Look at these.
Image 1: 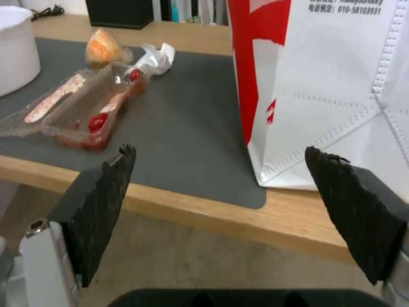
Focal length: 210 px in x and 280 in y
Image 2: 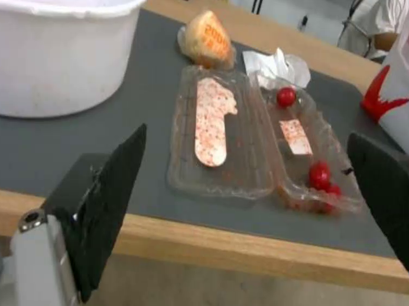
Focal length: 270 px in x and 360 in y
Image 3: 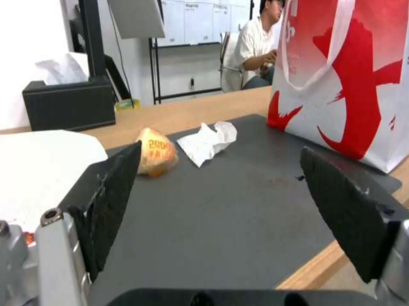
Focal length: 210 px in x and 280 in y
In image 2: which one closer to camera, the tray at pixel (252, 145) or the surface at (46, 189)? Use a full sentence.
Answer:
Comparing the tray at pixel (252, 145) with the surface at (46, 189), the nearer to the camera is the surface at (46, 189).
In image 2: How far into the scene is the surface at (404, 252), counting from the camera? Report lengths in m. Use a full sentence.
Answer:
The z-distance from the camera to the surface at (404, 252) is 0.083 meters.
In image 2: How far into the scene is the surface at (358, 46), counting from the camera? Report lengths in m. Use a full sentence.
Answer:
Relative to the camera, the surface at (358, 46) sits at a depth of 2.081 meters.
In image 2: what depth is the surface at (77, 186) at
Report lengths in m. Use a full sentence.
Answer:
The picture puts the surface at (77, 186) at a depth of 0.085 meters.
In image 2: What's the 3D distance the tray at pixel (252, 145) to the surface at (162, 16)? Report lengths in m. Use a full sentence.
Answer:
The real-world distance between the tray at pixel (252, 145) and the surface at (162, 16) is approximately 0.318 meters.
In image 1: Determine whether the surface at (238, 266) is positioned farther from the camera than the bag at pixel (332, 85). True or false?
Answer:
True.
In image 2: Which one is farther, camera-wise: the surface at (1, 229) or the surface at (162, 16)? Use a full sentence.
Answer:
Of the surface at (1, 229) and the surface at (162, 16), the more remote from the camera is the surface at (162, 16).
